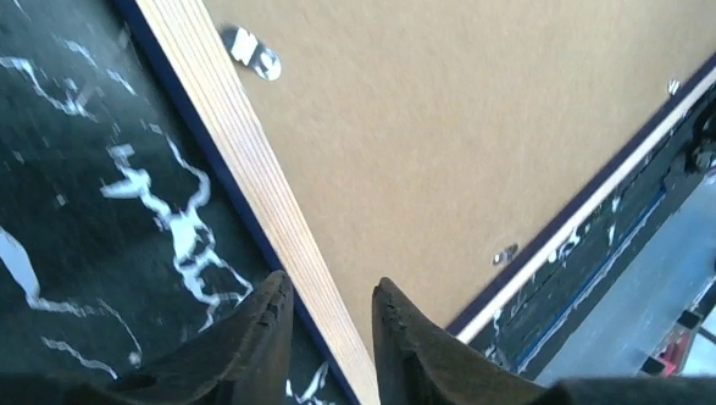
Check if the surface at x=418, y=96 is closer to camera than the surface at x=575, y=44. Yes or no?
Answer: yes
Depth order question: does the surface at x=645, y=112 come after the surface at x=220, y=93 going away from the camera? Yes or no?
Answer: yes
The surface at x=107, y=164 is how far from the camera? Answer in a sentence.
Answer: Looking through the camera, the surface at x=107, y=164 is about 14.5 centimeters away.
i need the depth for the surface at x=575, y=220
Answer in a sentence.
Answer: The depth of the surface at x=575, y=220 is 35.2 centimeters.
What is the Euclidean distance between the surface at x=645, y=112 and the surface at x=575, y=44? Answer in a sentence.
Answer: Going straight from the surface at x=645, y=112 to the surface at x=575, y=44 covers 13.8 centimeters.
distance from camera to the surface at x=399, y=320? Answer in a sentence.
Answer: Seen from the camera, the surface at x=399, y=320 lies at a depth of 10.5 centimeters.
